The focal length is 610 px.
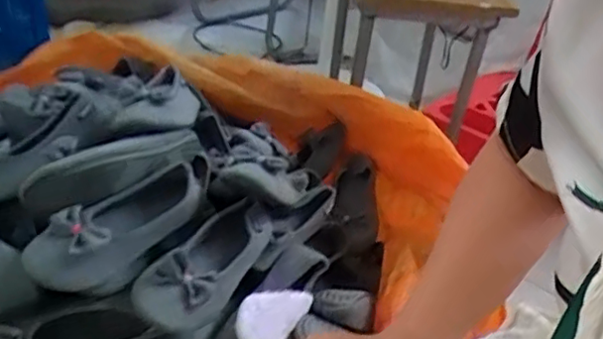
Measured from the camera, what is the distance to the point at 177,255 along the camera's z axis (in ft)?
2.338

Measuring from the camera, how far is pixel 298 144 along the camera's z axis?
3.947 ft

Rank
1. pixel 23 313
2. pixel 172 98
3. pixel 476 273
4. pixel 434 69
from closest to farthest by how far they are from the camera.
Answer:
1. pixel 476 273
2. pixel 23 313
3. pixel 172 98
4. pixel 434 69

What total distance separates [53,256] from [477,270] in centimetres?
46.2

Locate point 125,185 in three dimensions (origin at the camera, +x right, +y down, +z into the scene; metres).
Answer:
(-0.216, 0.020, 0.752)

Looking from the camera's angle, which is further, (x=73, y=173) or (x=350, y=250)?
(x=350, y=250)

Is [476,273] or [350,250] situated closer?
[476,273]

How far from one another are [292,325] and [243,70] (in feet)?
2.740

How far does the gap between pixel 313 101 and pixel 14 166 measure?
647 millimetres

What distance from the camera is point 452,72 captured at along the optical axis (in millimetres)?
1532

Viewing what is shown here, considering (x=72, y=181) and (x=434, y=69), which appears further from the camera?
(x=434, y=69)

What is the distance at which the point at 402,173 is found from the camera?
3.697ft

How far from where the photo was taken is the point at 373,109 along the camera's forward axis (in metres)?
1.250

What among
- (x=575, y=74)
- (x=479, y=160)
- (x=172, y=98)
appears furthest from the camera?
(x=172, y=98)

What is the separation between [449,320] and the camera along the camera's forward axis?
0.417 metres

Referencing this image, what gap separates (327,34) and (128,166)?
0.926 metres

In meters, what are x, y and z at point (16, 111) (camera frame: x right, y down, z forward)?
(-0.465, -0.095, 0.997)

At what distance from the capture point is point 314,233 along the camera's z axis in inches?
39.94

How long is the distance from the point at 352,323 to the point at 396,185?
0.370 meters

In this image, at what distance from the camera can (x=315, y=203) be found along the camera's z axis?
38.71 inches

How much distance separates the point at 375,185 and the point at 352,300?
335 millimetres

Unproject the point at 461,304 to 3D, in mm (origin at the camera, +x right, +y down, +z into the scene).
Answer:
(112, 95, 428)

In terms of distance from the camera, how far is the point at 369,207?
111.1cm
